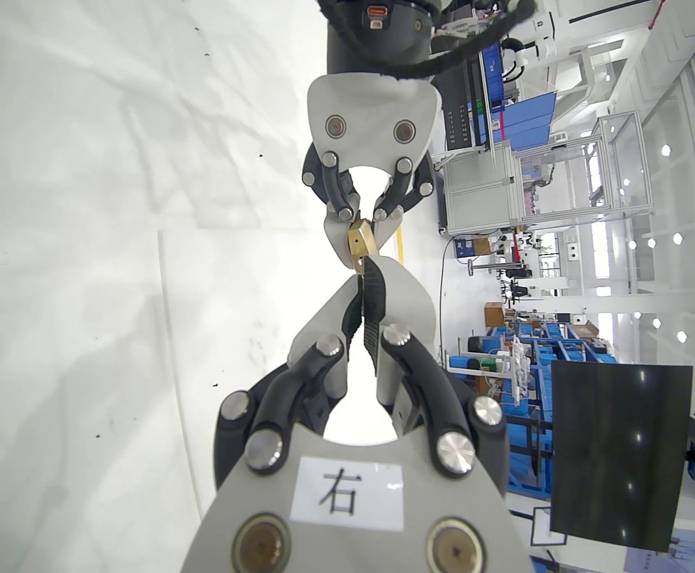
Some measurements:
### is the surface at (473, 204) closer than 4.6 meters to the camera
True or false?
True.

### I'd like the distance from the camera to the surface at (98, 96). (Unit: m)
0.16 meters.

### Which one is more in the foreground, the surface at (602, 452) or the surface at (616, 151)?
The surface at (602, 452).

